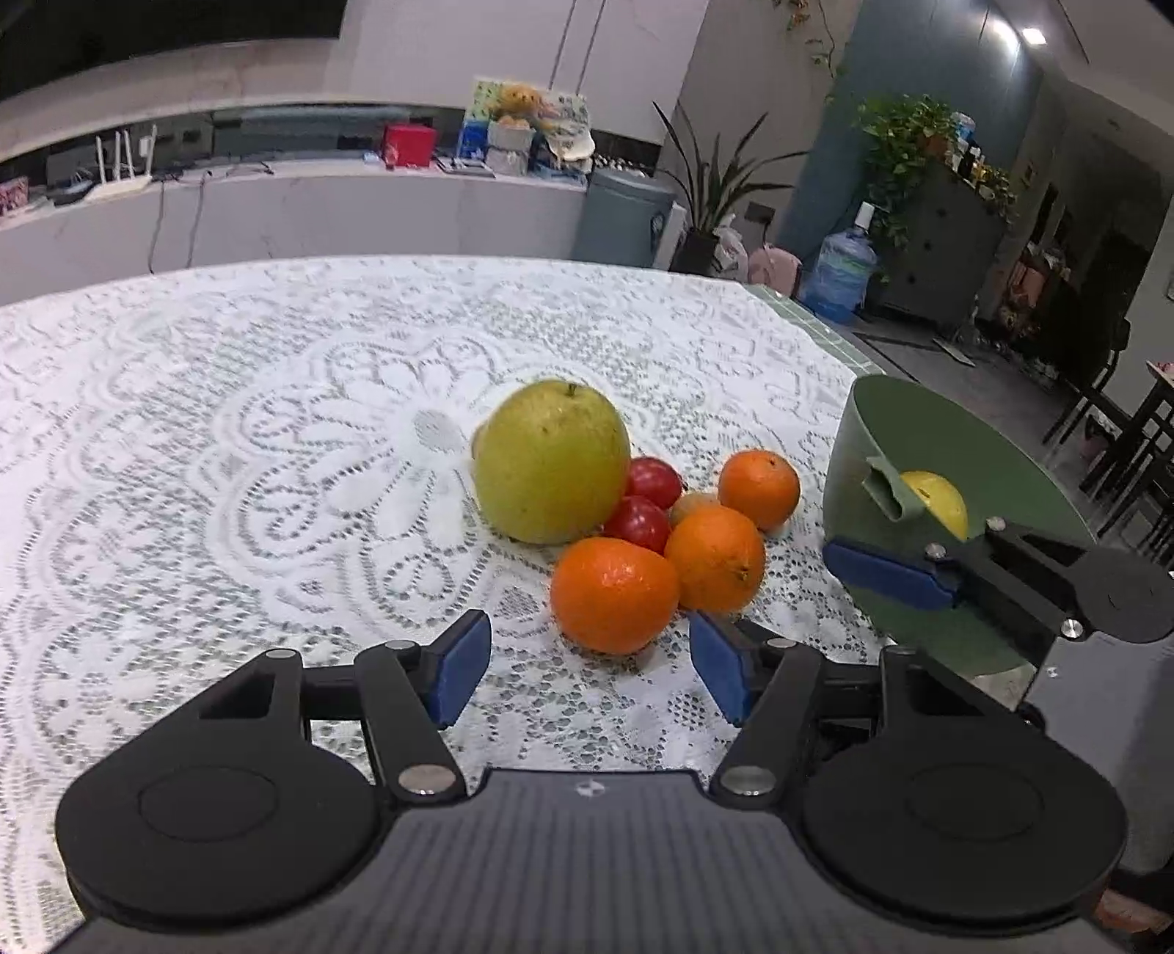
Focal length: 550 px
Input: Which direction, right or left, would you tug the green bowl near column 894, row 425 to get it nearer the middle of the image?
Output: Left.
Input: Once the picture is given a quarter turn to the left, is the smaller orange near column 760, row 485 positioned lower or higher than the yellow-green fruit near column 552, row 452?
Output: Higher.
